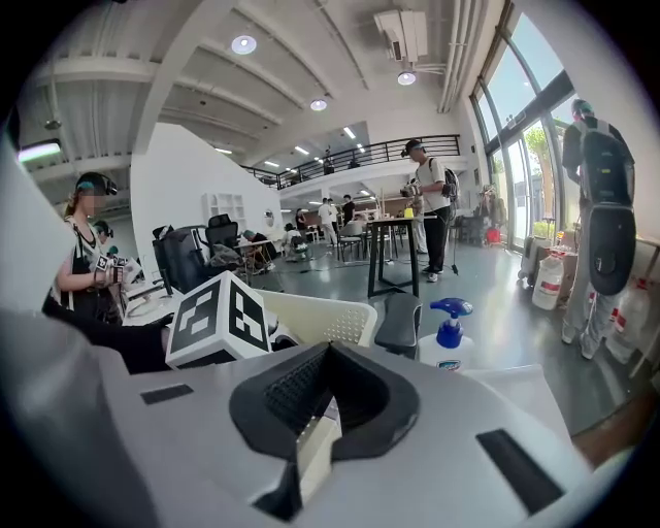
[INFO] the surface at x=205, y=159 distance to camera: 246.1 centimeters
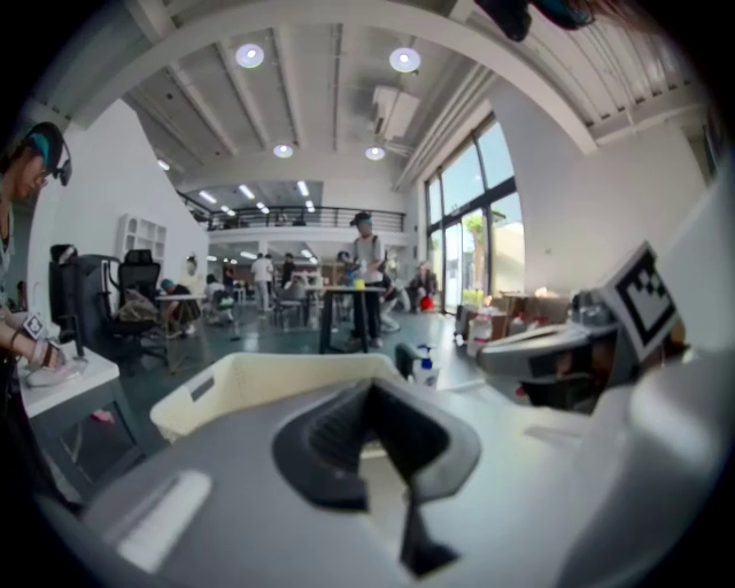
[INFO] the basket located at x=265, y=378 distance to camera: 34.7 centimeters
